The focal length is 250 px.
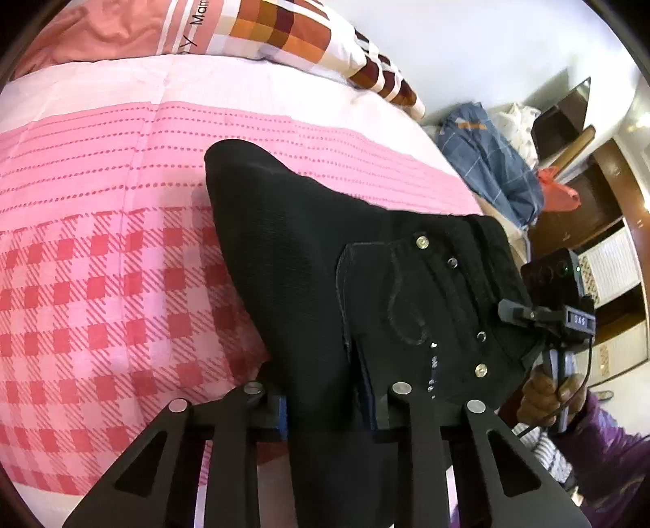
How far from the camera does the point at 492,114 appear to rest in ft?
2.362

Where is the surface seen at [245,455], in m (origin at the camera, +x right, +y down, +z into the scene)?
(-0.021, 0.046, 0.049)

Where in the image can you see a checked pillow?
(284, 32)

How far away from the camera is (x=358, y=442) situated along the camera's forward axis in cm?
9.2

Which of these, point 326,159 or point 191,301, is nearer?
point 191,301

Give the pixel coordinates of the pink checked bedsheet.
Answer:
[101,293]

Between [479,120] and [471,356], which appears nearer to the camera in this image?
[471,356]

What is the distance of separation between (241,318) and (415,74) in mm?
804

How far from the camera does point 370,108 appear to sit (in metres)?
0.380

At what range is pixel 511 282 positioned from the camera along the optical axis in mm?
183

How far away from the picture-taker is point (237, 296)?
0.453 feet

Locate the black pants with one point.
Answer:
[325,260]

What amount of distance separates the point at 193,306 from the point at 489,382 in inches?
8.26

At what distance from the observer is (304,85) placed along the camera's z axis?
303 millimetres

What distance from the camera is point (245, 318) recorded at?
0.136 metres

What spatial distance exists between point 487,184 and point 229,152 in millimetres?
803

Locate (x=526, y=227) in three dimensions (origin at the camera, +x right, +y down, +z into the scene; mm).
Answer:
(680, -162, 631)

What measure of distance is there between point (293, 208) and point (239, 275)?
42 mm

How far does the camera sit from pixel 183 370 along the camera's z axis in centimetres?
10.5

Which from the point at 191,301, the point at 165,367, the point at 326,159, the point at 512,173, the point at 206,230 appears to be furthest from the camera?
the point at 512,173
